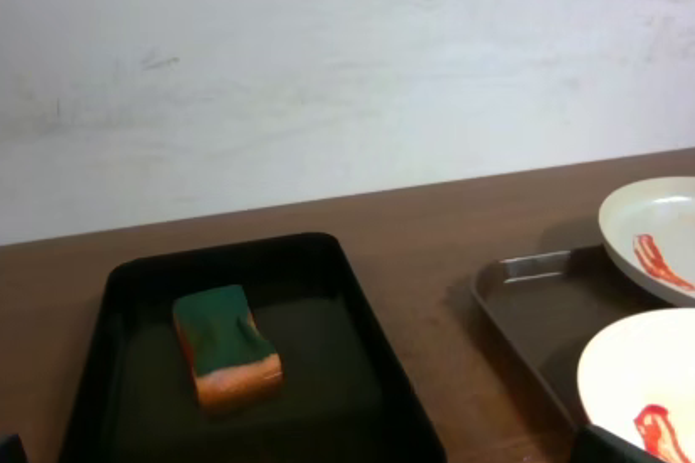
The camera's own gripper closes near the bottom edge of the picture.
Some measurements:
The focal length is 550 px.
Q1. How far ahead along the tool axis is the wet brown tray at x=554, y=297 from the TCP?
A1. 29.8cm.

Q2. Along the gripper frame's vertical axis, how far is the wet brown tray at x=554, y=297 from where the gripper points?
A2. 13.4cm down.

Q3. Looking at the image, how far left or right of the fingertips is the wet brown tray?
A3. 19.4cm to the right.

